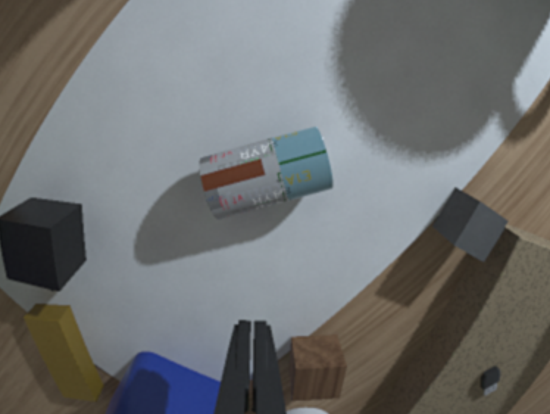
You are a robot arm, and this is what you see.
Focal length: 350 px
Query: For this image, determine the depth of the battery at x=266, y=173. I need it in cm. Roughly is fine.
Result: 16
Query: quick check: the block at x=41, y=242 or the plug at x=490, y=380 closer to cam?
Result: block
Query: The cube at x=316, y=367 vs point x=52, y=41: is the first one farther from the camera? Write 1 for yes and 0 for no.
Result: 1
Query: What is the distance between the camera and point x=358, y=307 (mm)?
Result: 231
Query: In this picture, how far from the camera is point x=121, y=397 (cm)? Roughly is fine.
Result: 19
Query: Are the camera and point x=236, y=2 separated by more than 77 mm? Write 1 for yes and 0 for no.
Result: 1
